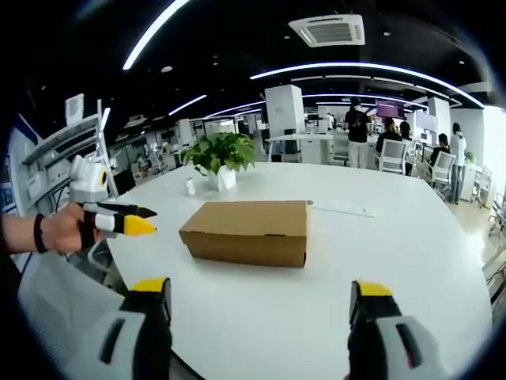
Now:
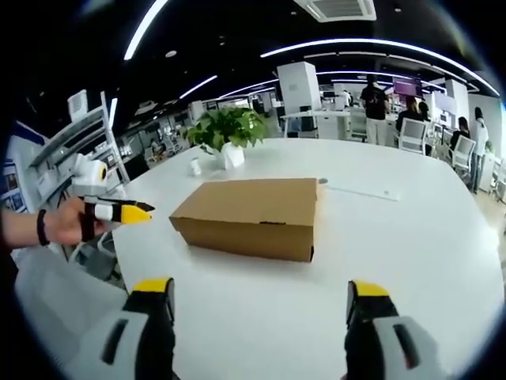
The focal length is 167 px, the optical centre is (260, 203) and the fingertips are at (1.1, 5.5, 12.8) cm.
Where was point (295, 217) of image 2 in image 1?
[293, 230]
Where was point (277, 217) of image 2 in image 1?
[277, 230]
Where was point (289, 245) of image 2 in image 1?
[288, 253]
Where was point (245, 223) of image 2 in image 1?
[252, 236]
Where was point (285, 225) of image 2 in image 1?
[285, 236]
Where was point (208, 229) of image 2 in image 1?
[217, 241]
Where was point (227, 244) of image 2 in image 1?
[232, 254]
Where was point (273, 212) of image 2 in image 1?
[272, 227]
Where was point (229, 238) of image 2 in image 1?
[235, 249]
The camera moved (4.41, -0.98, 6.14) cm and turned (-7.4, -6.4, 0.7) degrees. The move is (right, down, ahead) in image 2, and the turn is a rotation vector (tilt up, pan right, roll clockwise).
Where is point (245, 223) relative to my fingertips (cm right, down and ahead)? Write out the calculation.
Same point in image 1: (252, 236)
Lens distortion: small
Without the rotation = (252, 236) rotated by (7.4, 6.4, -0.7) degrees = (271, 214)
Parallax in x = 271 − 245 = 26 px
Pixels from centre = 271 − 260 = 11 px
Depth = (focal length × move right − pixels from centre × move ahead) ÷ parallax = (167 × 4.41 − 11 × 6.14) ÷ 26 = (736.47 − 67.54) ÷ 26 = 668.93 ÷ 26 = 25.7 cm
Right of the camera = (x − centre x) × depth ÷ focal length = (245 − 260) × 25.7 ÷ 167 = -2.3 cm
Down from the camera = (y − centre y) × depth ÷ focal length = (223 − 203) × 25.7 ÷ 167 = 3.1 cm
Offset = (right, down, depth) − fingertips = (-2.3, 3.1, 25.7) − (1.1, 5.5, 12.8) = (-3.4, -2.4, 12.9) cm
Would the fingertips close on that exact spot? no
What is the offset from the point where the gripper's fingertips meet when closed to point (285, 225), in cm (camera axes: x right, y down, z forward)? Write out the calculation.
Same point in image 1: (285, 236)
Lens distortion: small
Without the rotation = (285, 236) rotated by (7.4, 6.4, -0.7) degrees = (304, 214)
Parallax in x = 304 − 285 = 19 px
Pixels from centre = 304 − 260 = 44 px
Depth = (focal length × move right − pixels from centre × move ahead) ÷ parallax = (167 × 4.41 − 44 × 6.14) ÷ 19 = (736.47 − 270.16) ÷ 19 = 466.31 ÷ 19 = 24.5 cm
Right of the camera ≈ 3.8 cm
Down from the camera ≈ 3.3 cm
Offset = (right, down, depth) − fingertips = (3.8, 3.3, 24.5) − (1.1, 5.5, 12.8) = (2.7, -2.2, 11.7) cm
Would the fingertips close on that exact spot? no
